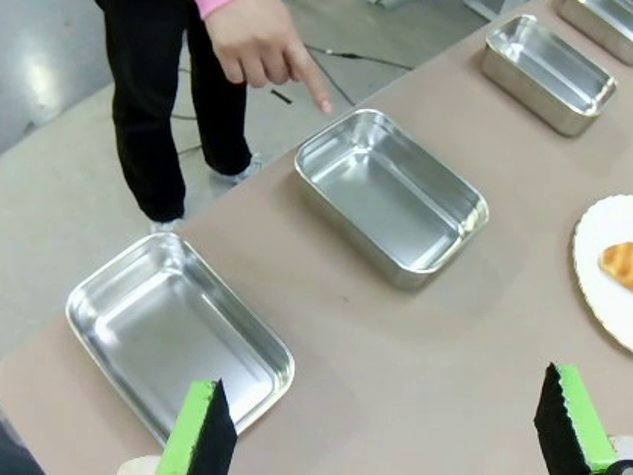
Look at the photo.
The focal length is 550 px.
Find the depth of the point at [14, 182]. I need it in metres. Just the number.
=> 1.618
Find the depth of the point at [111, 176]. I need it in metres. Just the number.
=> 1.665
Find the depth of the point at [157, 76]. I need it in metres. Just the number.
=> 1.032
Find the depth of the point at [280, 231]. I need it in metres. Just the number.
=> 0.560
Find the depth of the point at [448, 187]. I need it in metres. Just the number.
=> 0.566
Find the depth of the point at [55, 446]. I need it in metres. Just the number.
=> 0.426
